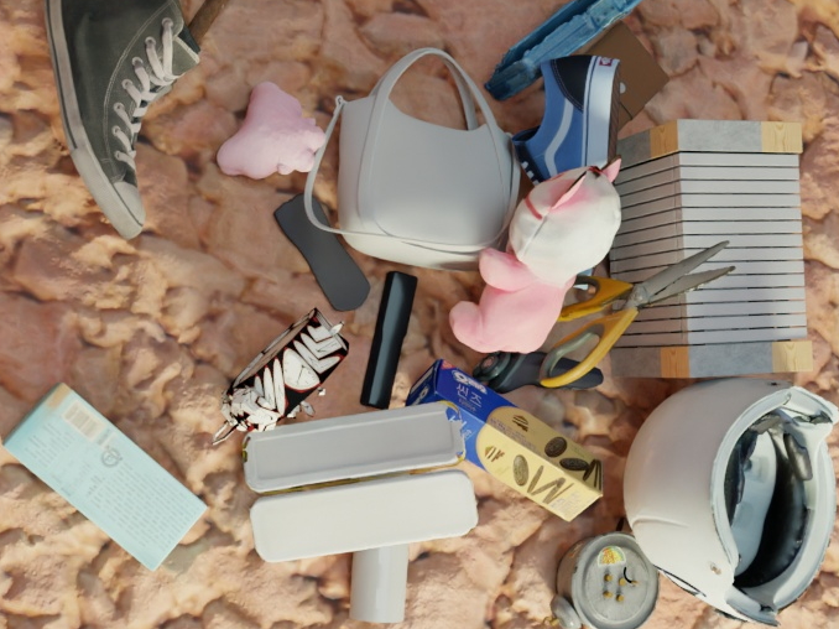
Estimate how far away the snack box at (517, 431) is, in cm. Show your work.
Edges: (415, 382), (599, 499)
True size: about 21.4 cm
Size in pixels = sqrt((599 - 415)^2 + (499 - 382)^2) = 218 px
Focal length: about 1140 px
Distance from the camera = focal length * true size / size in pixels = 1140 * 21.4 / 218 = 111.9 cm
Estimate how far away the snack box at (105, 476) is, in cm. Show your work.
Edges: (30, 412), (180, 541)
True size: about 17.4 cm
Size in pixels = sqrt((180 - 30)^2 + (541 - 412)^2) = 198 px
Distance from the camera = focal length * true size / size in pixels = 1140 * 17.4 / 198 = 100.2 cm
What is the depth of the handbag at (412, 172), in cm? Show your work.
Edges: (431, 46), (431, 269)
True size: about 21.7 cm
Size in pixels = 269 - 46 = 223 px
Distance from the camera = focal length * true size / size in pixels = 1140 * 21.7 / 223 = 110.9 cm
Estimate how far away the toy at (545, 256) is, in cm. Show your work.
Edges: (616, 159), (480, 352)
True size: about 22.3 cm
Size in pixels = sqrt((616 - 480)^2 + (352 - 159)^2) = 236 px
Distance from the camera = focal length * true size / size in pixels = 1140 * 22.3 / 236 = 107.7 cm
